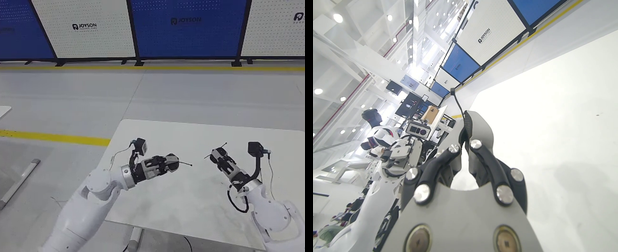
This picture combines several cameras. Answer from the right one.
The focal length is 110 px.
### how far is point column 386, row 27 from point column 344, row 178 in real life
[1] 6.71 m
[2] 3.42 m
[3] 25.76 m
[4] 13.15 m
1

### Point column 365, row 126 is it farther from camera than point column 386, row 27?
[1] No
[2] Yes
2

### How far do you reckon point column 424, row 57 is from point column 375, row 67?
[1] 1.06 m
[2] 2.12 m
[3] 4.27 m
2

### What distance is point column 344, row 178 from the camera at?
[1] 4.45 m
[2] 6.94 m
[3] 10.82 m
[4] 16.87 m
1

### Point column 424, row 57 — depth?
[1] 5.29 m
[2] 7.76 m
1

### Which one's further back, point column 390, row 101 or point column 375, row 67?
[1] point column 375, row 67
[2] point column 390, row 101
2

